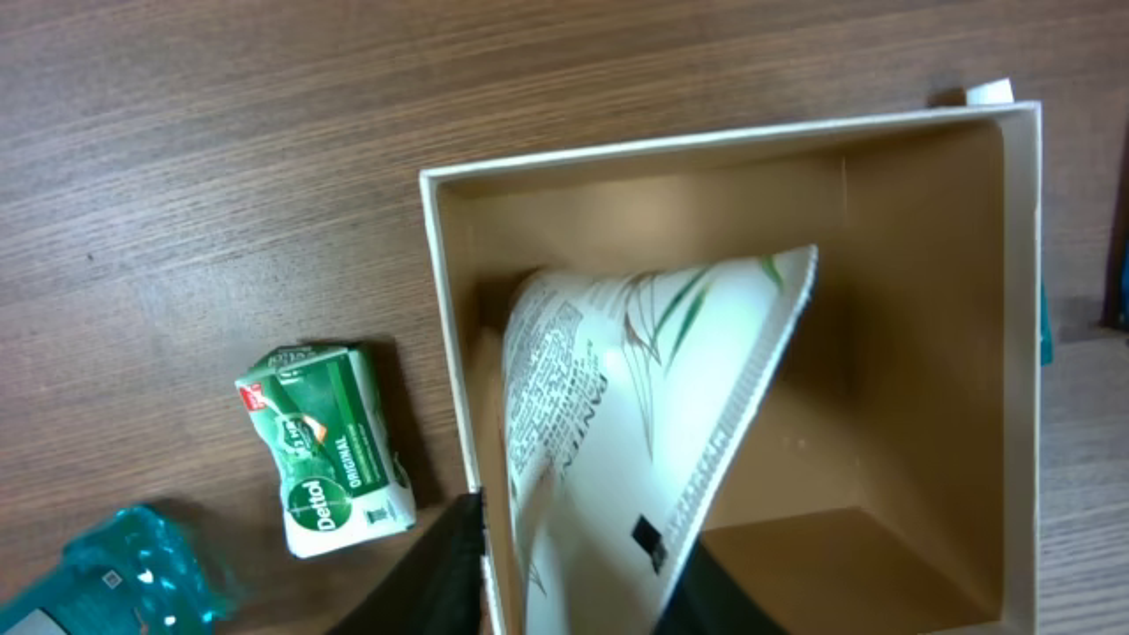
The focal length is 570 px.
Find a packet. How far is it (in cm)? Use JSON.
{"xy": [307, 388], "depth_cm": 24.4}
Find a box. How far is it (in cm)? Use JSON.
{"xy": [872, 531], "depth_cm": 27.2}
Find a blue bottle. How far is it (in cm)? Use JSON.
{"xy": [127, 584], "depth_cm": 23.8}
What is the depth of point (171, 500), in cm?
27.7
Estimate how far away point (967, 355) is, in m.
0.207
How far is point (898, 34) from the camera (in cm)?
26.3
